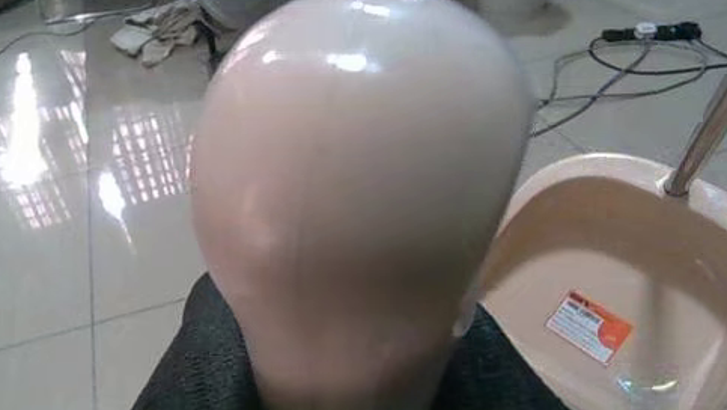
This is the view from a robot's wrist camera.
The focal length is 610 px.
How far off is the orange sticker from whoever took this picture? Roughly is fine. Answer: 53 cm
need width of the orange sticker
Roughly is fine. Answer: 4 cm
